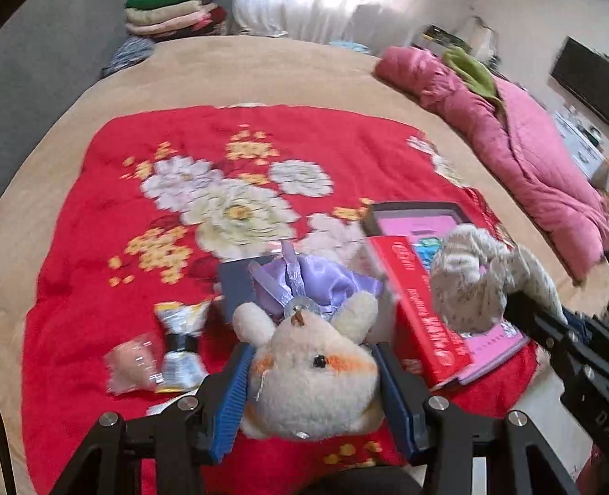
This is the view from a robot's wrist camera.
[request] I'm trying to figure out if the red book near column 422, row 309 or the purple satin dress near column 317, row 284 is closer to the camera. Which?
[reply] The purple satin dress.
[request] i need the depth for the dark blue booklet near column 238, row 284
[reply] 27.5 cm.
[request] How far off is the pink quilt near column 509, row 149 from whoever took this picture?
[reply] 72.1 cm.
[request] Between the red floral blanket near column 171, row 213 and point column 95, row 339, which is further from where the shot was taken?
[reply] The red floral blanket near column 171, row 213.
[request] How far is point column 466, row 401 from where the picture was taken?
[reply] 28.4 cm.
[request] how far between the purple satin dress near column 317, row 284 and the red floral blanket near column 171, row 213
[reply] 35.5 cm.
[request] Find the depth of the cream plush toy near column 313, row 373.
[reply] 9.0 cm.
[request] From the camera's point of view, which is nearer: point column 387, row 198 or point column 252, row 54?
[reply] Point column 387, row 198.
